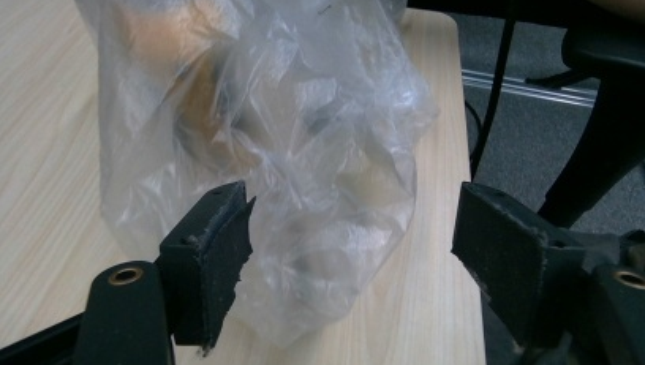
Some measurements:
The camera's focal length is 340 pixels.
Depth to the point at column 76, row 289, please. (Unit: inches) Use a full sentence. The depth of the point at column 76, row 289 is 9.0 in.
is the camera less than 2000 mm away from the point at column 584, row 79 yep
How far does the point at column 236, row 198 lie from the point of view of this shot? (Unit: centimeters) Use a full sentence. From the viewpoint of this photo, the point at column 236, row 198 is 9.2 cm away.
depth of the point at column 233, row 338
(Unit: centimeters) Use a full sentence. Measured from the camera, the point at column 233, row 338 is 21.7 cm away.
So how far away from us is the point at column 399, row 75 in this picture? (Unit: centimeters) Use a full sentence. Measured from the camera, the point at column 399, row 75 is 28.7 cm away.
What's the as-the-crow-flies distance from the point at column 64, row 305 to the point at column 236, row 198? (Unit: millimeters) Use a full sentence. In the real scene, the point at column 64, row 305 and the point at column 236, row 198 are separated by 211 mm, point to point.
